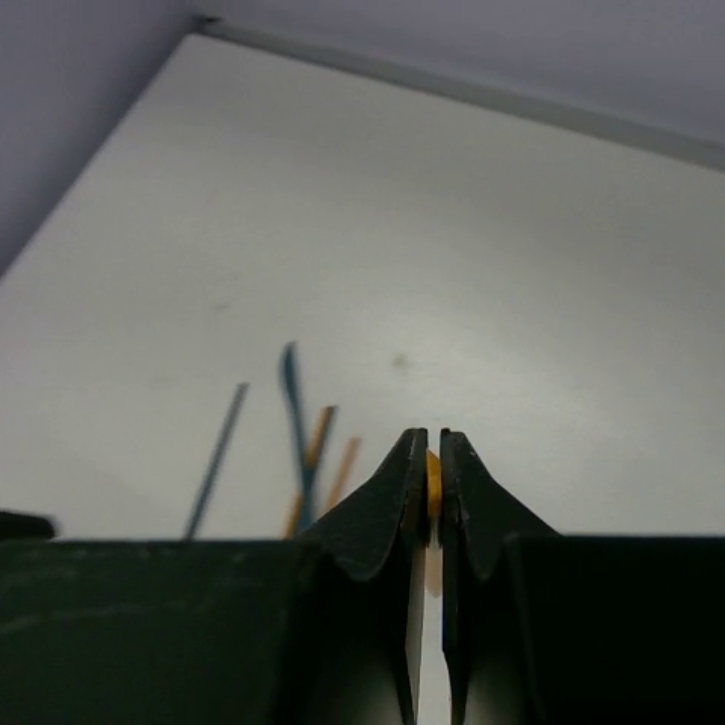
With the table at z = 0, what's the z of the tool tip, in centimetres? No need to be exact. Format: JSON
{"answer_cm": 29}
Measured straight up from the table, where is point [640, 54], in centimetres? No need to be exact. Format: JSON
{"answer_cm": 7}
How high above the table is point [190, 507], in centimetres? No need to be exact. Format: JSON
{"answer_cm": 0}
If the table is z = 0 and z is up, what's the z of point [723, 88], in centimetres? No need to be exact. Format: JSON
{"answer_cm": 5}
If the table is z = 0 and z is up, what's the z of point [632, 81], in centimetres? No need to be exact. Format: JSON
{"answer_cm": 4}
